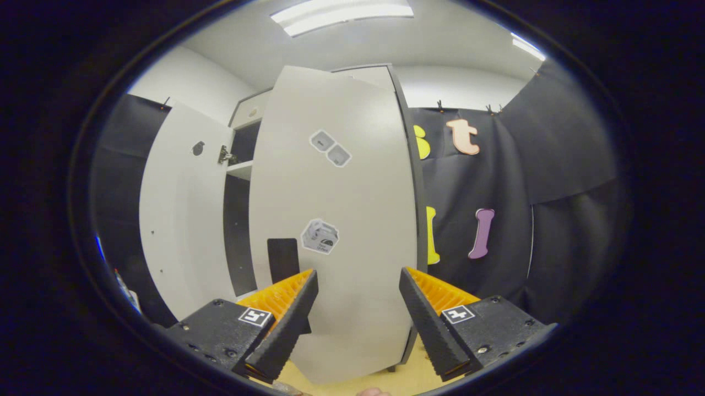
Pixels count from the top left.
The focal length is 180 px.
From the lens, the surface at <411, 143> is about 29.8 centimetres away.
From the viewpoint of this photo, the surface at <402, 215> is 27.0 centimetres away.
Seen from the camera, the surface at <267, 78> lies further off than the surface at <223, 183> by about 88.5 centimetres.
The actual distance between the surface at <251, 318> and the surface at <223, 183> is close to 48.1 centimetres.
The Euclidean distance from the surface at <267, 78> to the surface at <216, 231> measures 194.4 centimetres.
